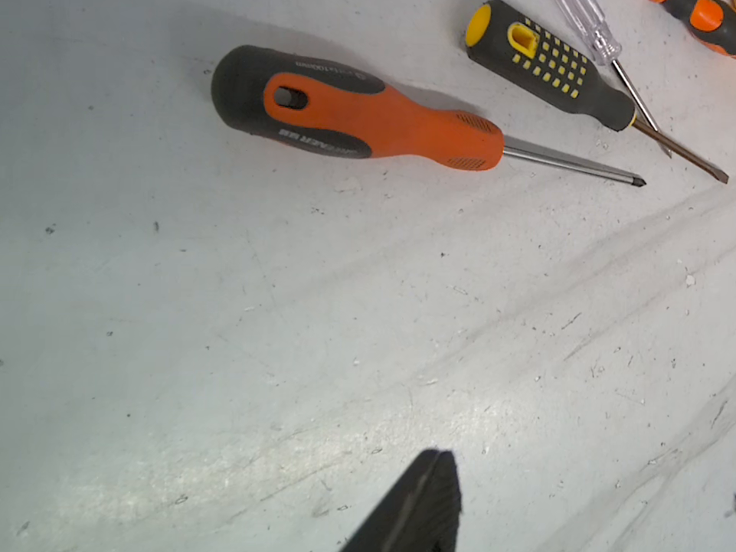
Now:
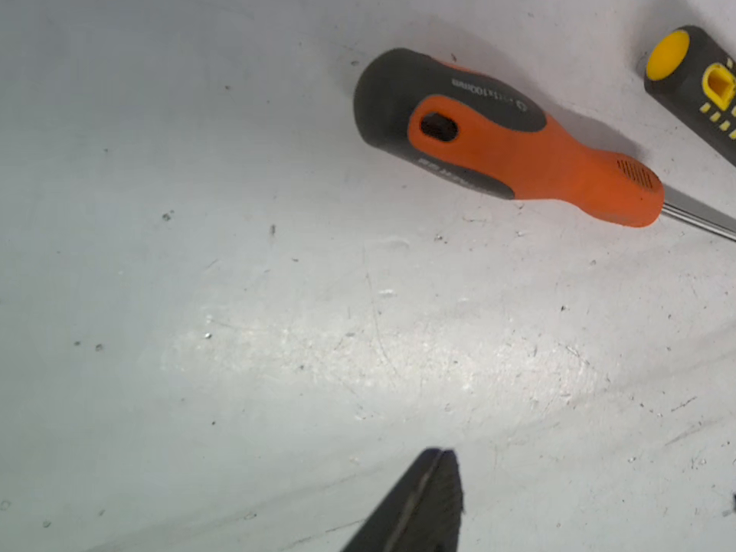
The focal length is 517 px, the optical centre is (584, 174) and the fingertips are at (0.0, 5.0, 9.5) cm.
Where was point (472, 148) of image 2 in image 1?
[324, 111]
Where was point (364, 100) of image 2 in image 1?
[219, 90]
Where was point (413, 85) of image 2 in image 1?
[261, 69]
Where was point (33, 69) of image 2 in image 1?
out of view
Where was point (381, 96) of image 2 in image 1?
[233, 83]
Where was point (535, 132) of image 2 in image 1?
[377, 94]
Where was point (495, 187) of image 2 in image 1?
[352, 145]
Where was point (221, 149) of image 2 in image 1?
[93, 162]
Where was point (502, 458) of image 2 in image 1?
[418, 398]
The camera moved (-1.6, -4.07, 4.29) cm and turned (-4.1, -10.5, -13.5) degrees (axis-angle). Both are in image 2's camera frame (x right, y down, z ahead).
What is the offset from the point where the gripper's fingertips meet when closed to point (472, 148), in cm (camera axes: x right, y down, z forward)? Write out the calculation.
Match in image 1: (324, 111)
Lens distortion: small
With the camera's turn undone = (324, 111) rotated by (4.1, 10.5, 13.5) degrees = (455, 33)
Parallax in y = 33 - 148 = -115 px
Pixels from centre = 33 - 174 = -141 px
Depth = (focal length * move down - pixels from centre * move ahead) / parallax = (517 * (-4.07) - (-141) * 4.29) / (-115) = (-2104.19 - (-604.89)) / (-115) = -1499.3 / (-115) = 13.0 cm
Right of the camera = (x - centre x) * depth / focal length = (472 - 584) * 13.0 / 517 = -2.8 cm
Down from the camera = (y - centre y) * depth / focal length = (148 - 174) * 13.0 / 517 = -0.7 cm
Offset = (right, down, depth) - fingertips = (-2.8, -0.7, 13.0) - (0.0, 5.0, 9.5) = (-2.8, -5.7, 3.5) cm
Between the fingers? no
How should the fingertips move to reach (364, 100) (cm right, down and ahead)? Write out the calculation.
Match in image 1: (219, 90)
Lens distortion: small
With the camera's turn undone = (219, 90) rotated by (4.1, 10.5, 13.5) degrees = (370, -4)
Parallax in y = -4 - 100 = -104 px
Pixels from centre = -4 - 174 = -178 px
Depth = (focal length * move down - pixels from centre * move ahead) / parallax = (517 * (-4.07) - (-178) * 4.29) / (-104) = (-2104.19 - (-763.62)) / (-104) = -1340.57 / (-104) = 12.9 cm
Right of the camera = (x - centre x) * depth / focal length = (364 - 584) * 12.9 / 517 = -5.5 cm
Down from the camera = (y - centre y) * depth / focal length = (100 - 174) * 12.9 / 517 = -1.8 cm
Offset = (right, down, depth) - fingertips = (-5.5, -1.8, 12.9) - (0.0, 5.0, 9.5) = (-5.5, -6.8, 3.4) cm
Between the fingers? no
